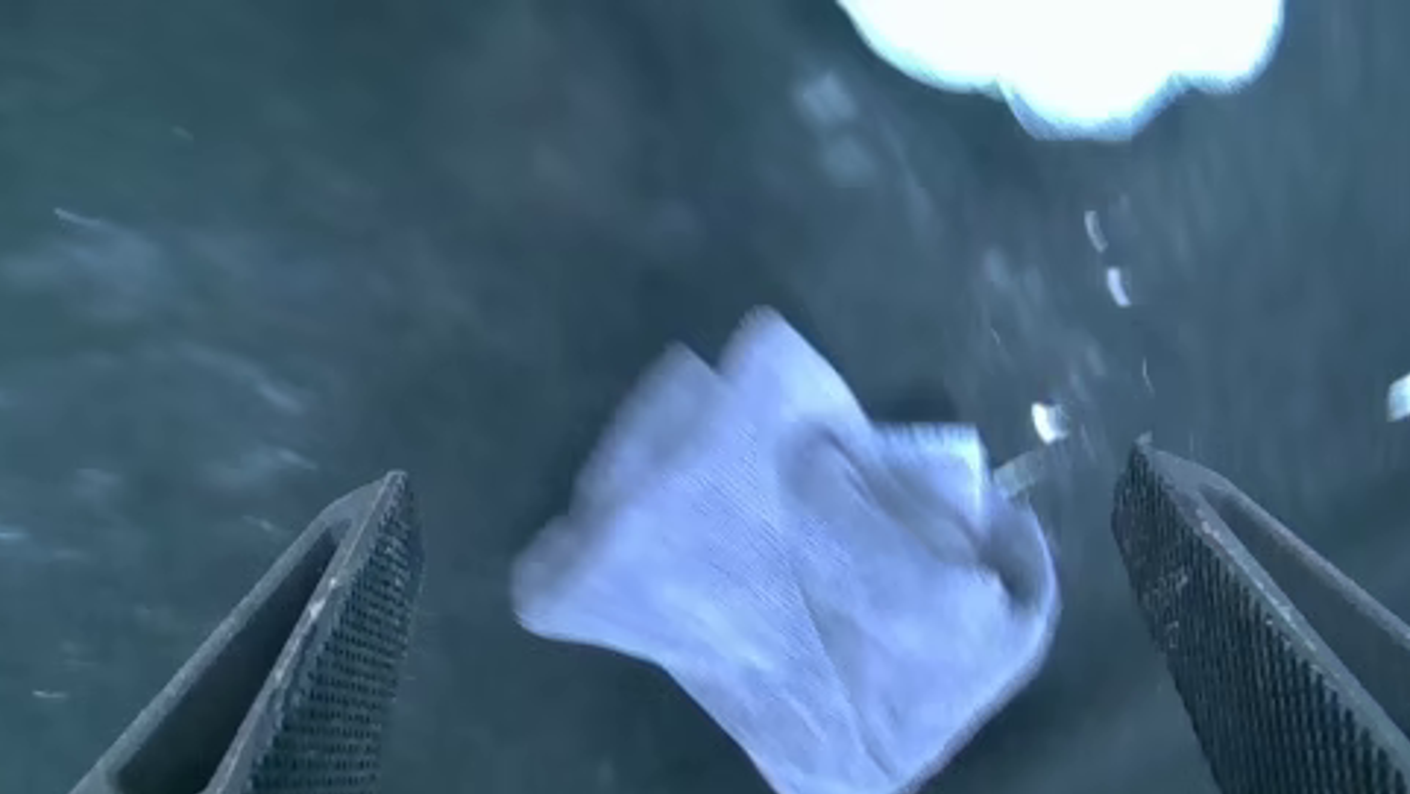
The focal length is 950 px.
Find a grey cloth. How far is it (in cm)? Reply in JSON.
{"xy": [790, 552], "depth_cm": 20.5}
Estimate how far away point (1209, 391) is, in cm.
29.5
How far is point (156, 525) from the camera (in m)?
0.21
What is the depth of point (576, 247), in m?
0.23
